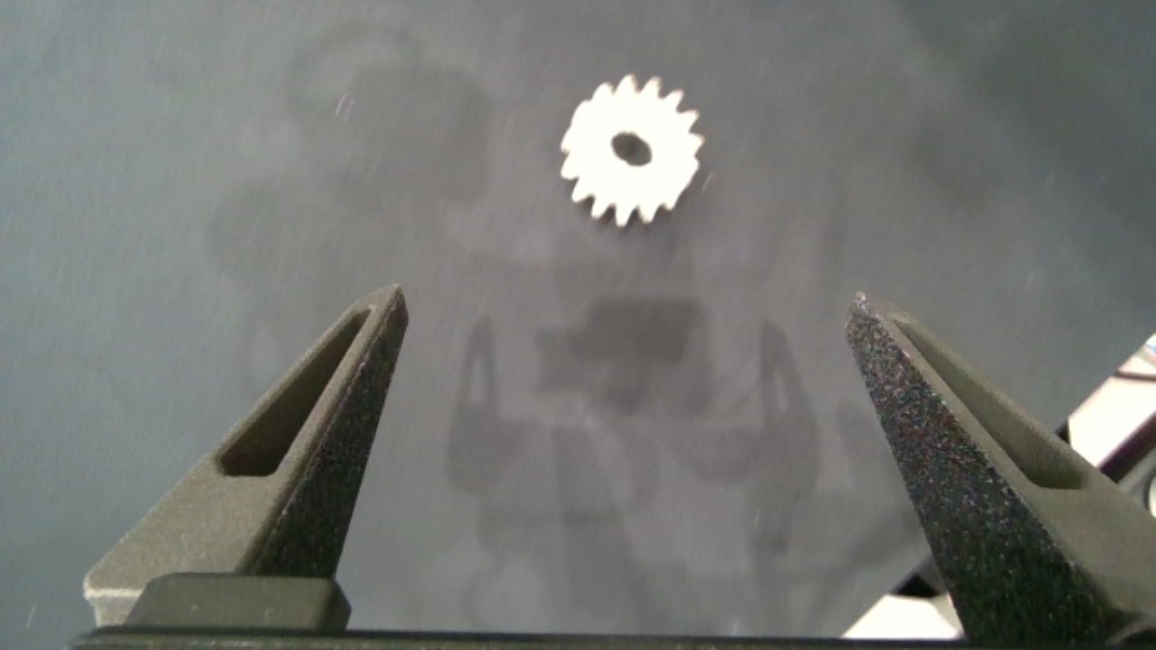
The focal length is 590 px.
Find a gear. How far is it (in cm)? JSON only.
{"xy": [633, 145], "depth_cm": 18.8}
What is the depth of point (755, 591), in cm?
21.0
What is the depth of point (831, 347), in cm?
20.7
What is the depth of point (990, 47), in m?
0.20
